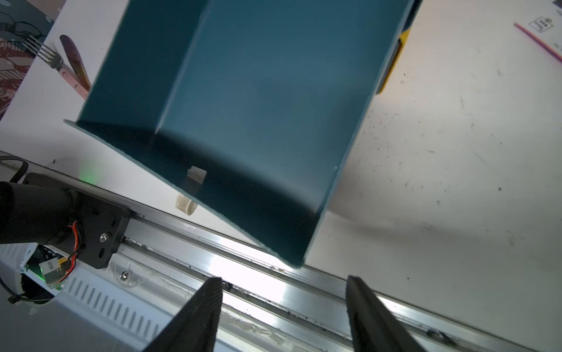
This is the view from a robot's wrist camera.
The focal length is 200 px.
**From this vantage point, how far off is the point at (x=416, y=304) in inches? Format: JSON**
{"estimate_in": 6.9}

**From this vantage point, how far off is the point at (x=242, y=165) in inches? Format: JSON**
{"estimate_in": 6.4}

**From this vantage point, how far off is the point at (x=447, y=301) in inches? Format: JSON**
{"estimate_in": 6.8}

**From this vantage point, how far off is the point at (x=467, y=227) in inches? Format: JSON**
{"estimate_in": 7.1}

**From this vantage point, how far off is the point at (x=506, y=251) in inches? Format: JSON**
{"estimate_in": 6.7}

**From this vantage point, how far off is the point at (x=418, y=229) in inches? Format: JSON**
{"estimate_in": 7.4}

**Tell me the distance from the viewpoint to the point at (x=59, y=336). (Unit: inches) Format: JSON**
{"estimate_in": 9.2}

